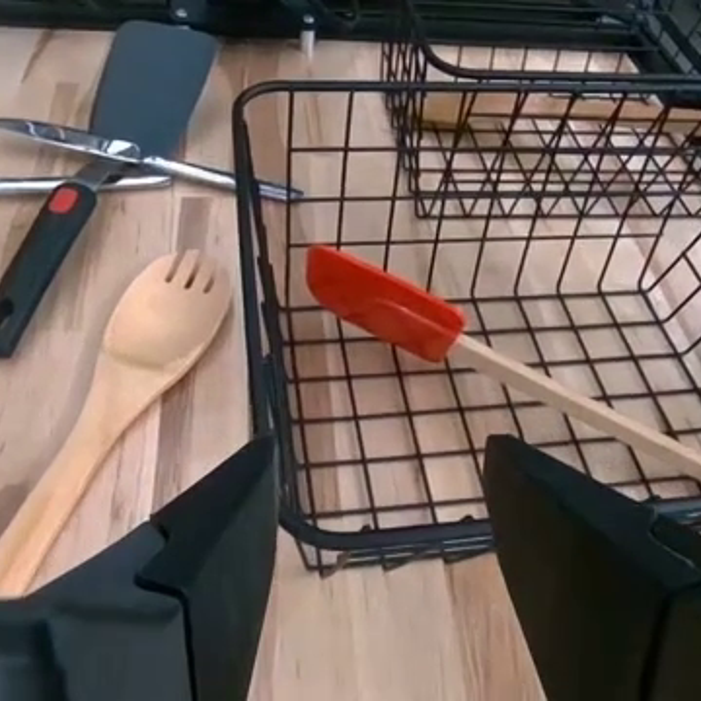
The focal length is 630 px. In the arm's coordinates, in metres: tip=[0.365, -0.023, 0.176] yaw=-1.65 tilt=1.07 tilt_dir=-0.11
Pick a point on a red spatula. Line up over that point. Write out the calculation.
Red spatula: pixel (378, 300)
Spot straight below the gripper: (334, 695)
Error right in the image ≈ 0.019 m
Error up in the image ≈ 0.164 m
Image right, in the arm's axes = (cos(yaw), sin(yaw)) = (cos(-1.65), sin(-1.65)) = (-0.079, -0.997)
Image up, in the arm's axes = (-sin(yaw), cos(yaw)) = (0.997, -0.079)
Move = error right × image right + error up × image up = 0.019 × (-0.079, -0.997) + 0.164 × (0.997, -0.079) = (0.162, -0.032) m
New position = tip + move = (0.365, -0.023) + (0.162, -0.032) = (0.527, -0.055) m
Distance to move = √(0.162² + (-0.032)²) = 0.165 m
Already lined up (within 0.02 m)? 0.165 ≥ 0.02, so no
